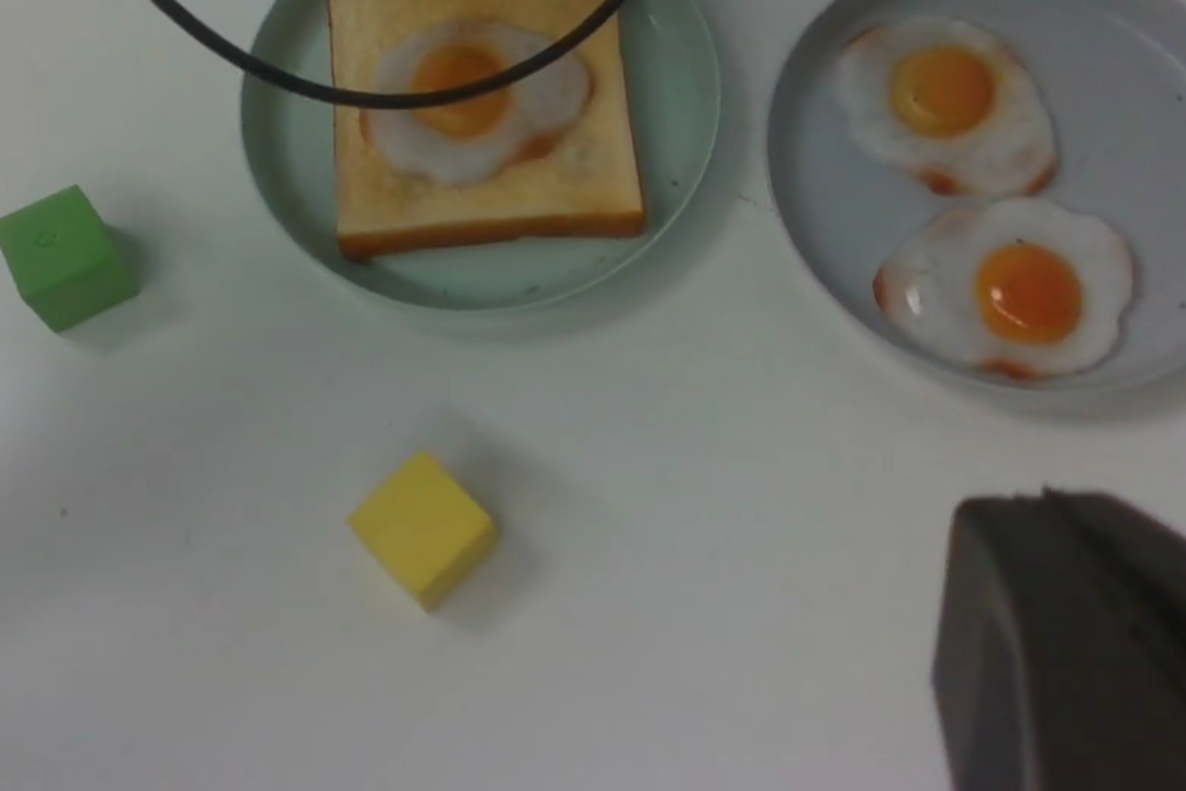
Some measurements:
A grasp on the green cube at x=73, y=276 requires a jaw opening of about 37 mm.
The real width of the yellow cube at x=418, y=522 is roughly 41 mm.
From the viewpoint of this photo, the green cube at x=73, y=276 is 497 mm away.
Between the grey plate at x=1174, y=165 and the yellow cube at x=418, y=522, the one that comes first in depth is the yellow cube.
